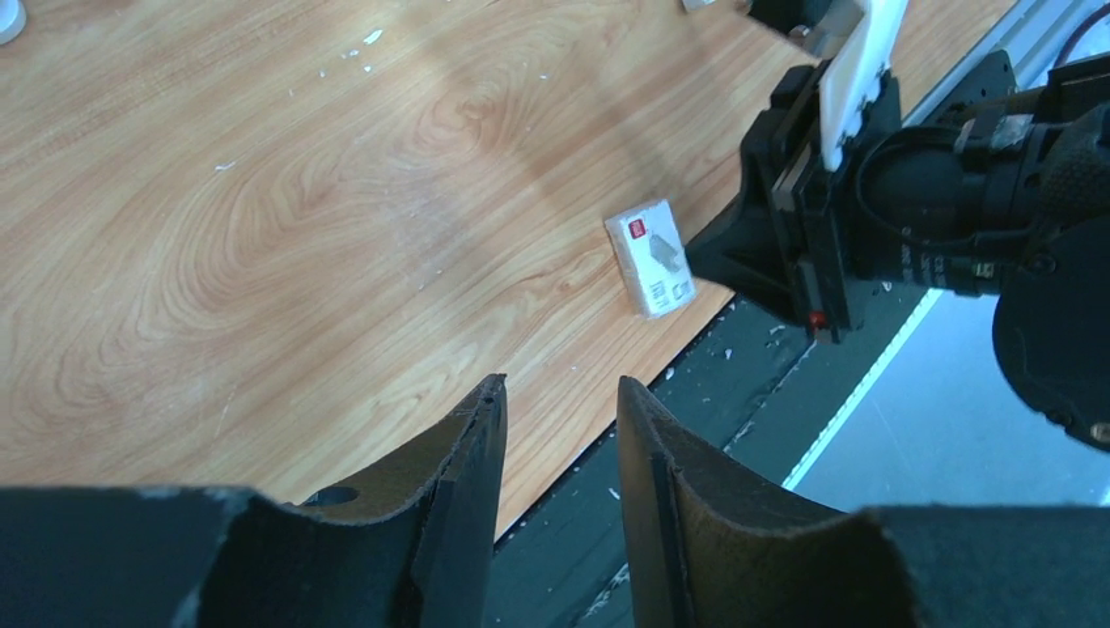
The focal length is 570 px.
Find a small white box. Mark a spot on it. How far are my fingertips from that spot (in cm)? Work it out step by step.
Where the fingertips would meet: pixel (559, 385), depth ≈ 14.9 cm
Small white box: pixel (642, 228), depth ≈ 28.0 cm
Ahead = object depth - fingertip depth = 28.0 - 14.9 = 13.1 cm
Right of the fingertips ≈ 3.9 cm
Down from the fingertips ≈ -6.2 cm
Straight-line distance = √(ahead² + right² + down²) = √(13.1² + 3.9² + (-6.2)²) = 15.0 cm
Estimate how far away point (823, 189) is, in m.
0.185
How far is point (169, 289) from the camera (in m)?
0.204
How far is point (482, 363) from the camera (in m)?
0.264
